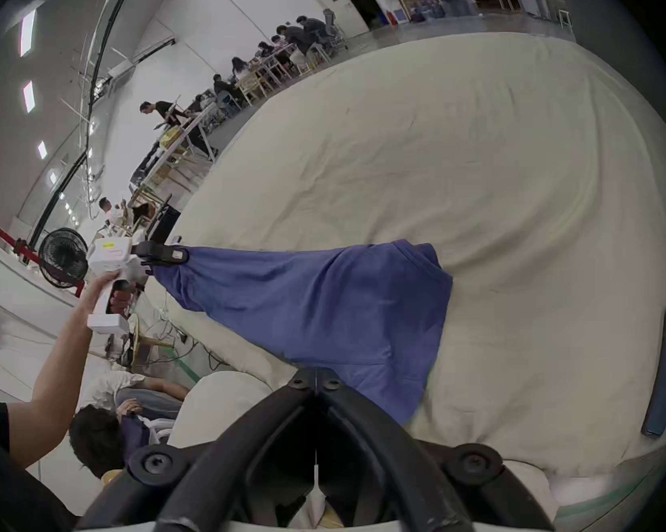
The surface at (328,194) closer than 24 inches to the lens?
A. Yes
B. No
A. Yes
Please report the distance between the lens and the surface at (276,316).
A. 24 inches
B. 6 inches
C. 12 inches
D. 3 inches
C. 12 inches
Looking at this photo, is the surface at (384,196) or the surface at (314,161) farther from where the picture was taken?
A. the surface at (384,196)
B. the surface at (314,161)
B. the surface at (314,161)
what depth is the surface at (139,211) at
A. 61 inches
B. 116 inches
B. 116 inches
